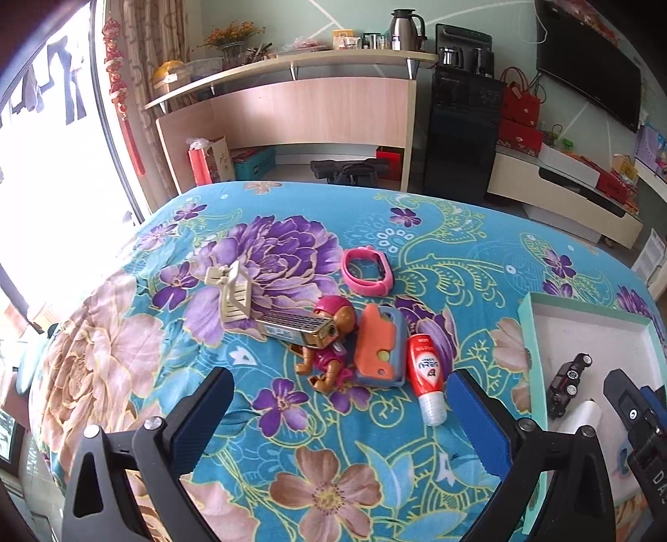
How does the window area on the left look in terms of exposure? Very bright and overexposed
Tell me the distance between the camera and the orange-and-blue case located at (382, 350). Depth: 19.5cm.
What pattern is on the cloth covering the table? It has large flowers and leafy swirls on a blue background.
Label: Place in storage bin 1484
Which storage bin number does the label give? Bin 1484
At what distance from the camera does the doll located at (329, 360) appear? Estimated at 18.8cm.
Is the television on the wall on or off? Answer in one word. Off
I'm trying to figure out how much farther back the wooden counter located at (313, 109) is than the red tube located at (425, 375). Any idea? The wooden counter located at (313, 109) is 93.7cm farther back.
